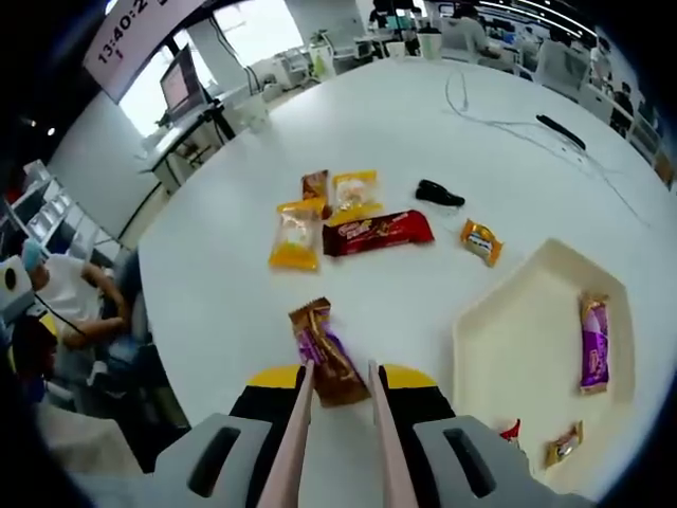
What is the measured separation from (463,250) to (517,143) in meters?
0.232

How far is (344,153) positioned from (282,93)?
4.453 meters

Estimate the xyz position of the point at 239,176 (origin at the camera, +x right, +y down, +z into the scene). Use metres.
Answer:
(-0.178, -0.150, 0.338)

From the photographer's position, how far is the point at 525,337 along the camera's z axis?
11.9 centimetres

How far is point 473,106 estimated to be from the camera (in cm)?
29.1

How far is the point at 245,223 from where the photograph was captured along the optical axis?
0.264 metres

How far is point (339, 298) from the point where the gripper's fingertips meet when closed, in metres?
0.061

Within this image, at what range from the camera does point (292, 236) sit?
0.203 m

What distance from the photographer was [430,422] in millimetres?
57

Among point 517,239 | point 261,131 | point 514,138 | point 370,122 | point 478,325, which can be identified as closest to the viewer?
point 478,325

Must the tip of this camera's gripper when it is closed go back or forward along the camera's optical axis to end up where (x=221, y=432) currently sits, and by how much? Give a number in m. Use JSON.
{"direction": "back", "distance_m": 0.082}

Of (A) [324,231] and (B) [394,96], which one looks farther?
(B) [394,96]

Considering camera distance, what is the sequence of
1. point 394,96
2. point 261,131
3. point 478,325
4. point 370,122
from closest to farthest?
point 478,325, point 370,122, point 394,96, point 261,131

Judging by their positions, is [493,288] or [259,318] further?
[259,318]

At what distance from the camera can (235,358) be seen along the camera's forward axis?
17.7 centimetres

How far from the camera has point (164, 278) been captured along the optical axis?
268 millimetres

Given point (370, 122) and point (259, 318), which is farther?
point (370, 122)

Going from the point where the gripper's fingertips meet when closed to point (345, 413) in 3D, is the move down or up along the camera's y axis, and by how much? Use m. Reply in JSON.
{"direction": "down", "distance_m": 0.053}

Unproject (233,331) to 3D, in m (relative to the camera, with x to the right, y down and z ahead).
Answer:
(-0.106, 0.067, 0.192)

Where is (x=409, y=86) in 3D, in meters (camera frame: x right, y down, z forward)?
(0.159, -0.416, 0.389)

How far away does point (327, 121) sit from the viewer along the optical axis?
35.9 centimetres

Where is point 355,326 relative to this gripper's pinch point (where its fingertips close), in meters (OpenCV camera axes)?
(-0.001, -0.007, 0.039)

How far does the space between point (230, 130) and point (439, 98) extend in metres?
0.710

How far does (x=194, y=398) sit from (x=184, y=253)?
8.31 inches

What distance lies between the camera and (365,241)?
189 mm

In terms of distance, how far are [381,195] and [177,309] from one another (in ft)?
0.939

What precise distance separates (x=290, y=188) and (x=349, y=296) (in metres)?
0.170
